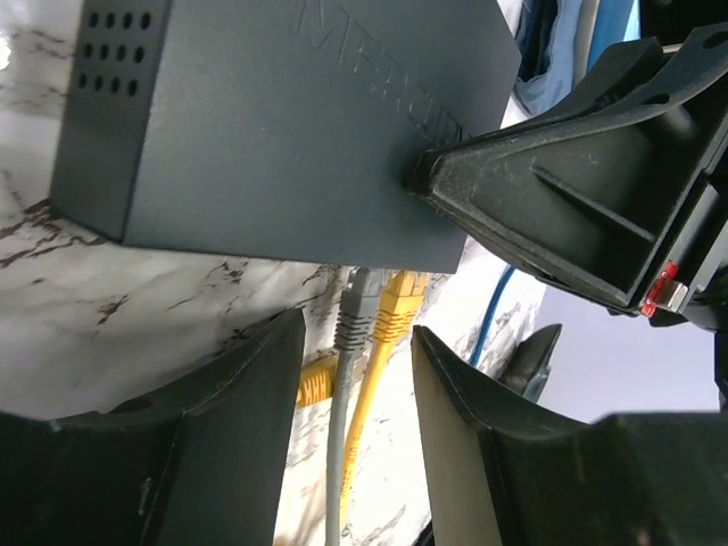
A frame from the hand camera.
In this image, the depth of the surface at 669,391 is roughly 0.614 meters.
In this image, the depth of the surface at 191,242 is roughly 0.078 meters.
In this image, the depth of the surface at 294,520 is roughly 0.197 meters.
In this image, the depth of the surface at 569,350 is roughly 0.675 meters.
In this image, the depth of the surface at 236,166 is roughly 0.081 meters.
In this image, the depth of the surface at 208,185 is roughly 0.078 meters.
